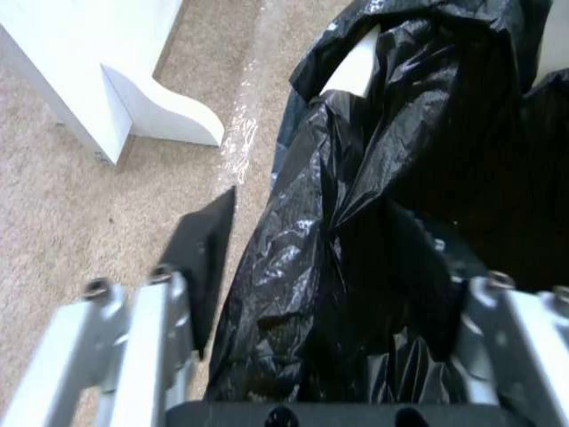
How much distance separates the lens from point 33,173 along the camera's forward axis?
466 mm

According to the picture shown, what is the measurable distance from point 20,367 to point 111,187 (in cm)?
20.0

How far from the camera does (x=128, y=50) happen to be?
0.40 m

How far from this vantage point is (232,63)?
49.3cm

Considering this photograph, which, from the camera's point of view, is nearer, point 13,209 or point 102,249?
point 102,249

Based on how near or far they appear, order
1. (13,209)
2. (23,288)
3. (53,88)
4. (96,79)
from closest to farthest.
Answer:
(53,88) < (96,79) < (23,288) < (13,209)

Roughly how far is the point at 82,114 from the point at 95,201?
117 millimetres

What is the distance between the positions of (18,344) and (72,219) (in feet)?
0.44

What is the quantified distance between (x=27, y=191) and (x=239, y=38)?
39.1cm

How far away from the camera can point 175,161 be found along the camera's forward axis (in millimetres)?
429

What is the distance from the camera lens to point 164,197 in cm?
40.8

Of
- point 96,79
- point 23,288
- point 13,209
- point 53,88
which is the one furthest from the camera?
point 13,209

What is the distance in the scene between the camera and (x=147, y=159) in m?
0.43

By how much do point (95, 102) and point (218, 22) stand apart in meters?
0.26

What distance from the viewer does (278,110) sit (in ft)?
1.48

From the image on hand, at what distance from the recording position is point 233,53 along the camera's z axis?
50.1cm

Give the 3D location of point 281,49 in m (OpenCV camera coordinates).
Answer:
(-0.004, -0.208, 0.494)

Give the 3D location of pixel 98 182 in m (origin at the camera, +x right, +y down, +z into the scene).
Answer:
(-0.279, -0.033, 0.432)

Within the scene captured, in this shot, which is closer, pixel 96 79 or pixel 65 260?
pixel 96 79

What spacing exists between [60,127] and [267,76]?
14.13 inches

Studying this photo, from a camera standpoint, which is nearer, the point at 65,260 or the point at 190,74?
the point at 65,260

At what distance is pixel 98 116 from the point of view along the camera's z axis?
14.22 inches

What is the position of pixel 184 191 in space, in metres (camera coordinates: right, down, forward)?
(-0.142, -0.022, 0.410)
